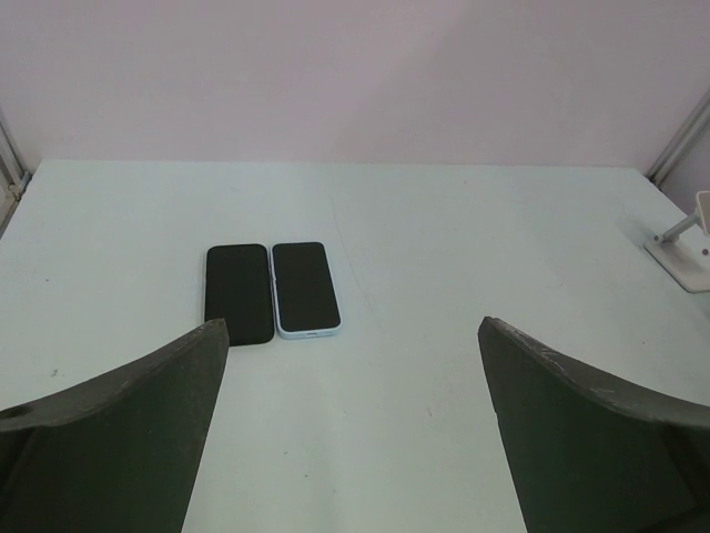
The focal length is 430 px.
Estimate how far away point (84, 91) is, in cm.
58.8
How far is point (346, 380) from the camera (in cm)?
46.6
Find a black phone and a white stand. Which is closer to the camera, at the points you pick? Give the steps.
Black phone: at (237, 283), depth ~ 52.3 cm
White stand: at (677, 258), depth ~ 70.3 cm
Depths: 52.3 < 70.3
Closer to the camera: black phone
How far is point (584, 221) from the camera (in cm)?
74.6
